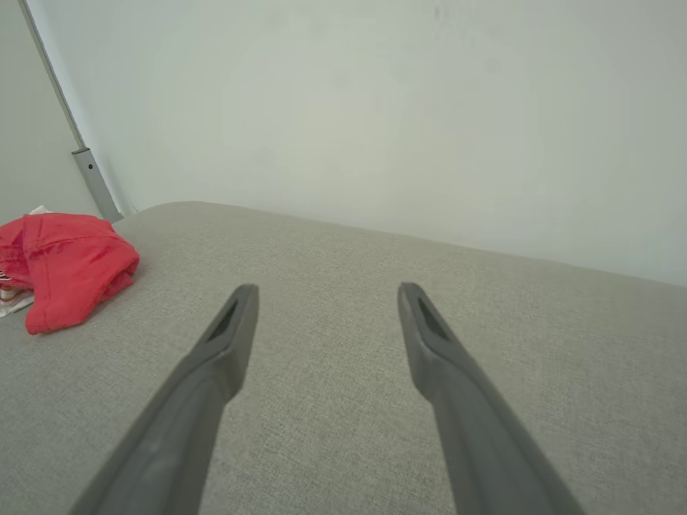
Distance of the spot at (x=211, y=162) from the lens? I'd estimate 0.75 metres.
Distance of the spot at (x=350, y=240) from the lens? I'd estimate 0.42 metres.
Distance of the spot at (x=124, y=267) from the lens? I'd estimate 0.35 metres.
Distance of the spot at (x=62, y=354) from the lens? I'd estimate 0.29 metres.
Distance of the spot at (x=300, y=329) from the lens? I'd estimate 0.29 metres.
